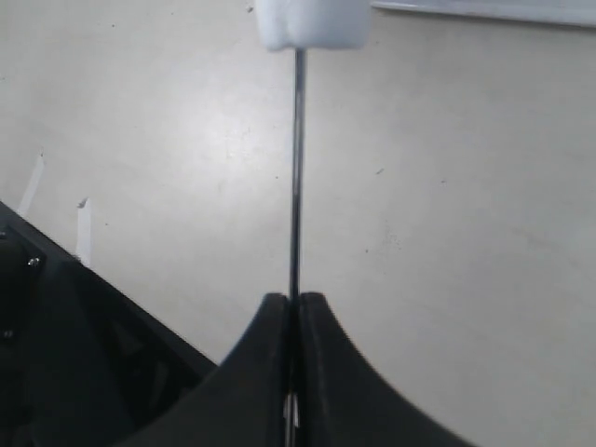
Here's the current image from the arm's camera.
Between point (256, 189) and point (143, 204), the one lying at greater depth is point (143, 204).
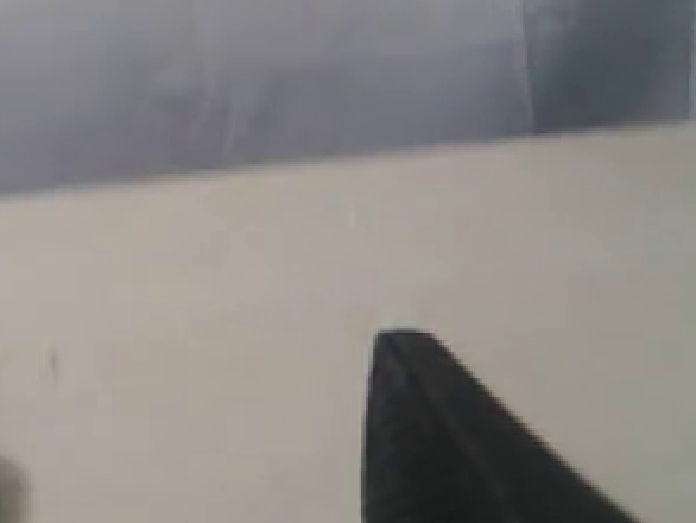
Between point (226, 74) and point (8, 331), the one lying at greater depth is point (226, 74).
